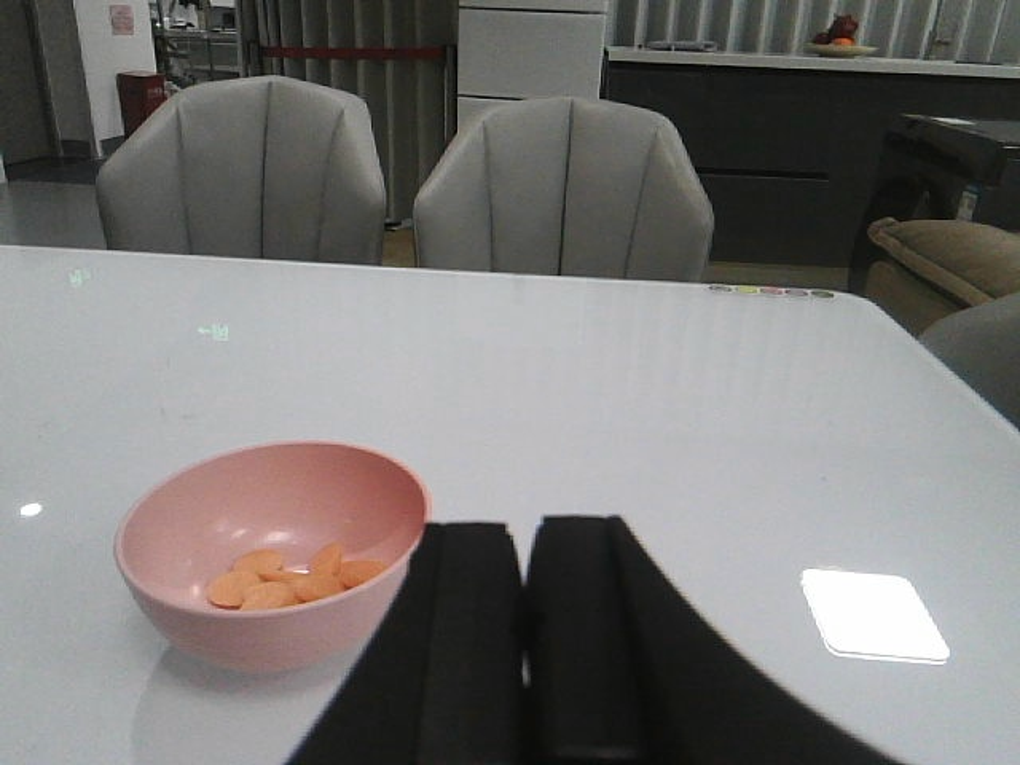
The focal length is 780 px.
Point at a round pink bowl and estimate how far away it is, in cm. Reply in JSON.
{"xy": [306, 494], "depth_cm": 41.4}
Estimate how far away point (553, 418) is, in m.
0.578
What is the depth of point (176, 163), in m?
1.314
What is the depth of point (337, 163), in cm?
129.0
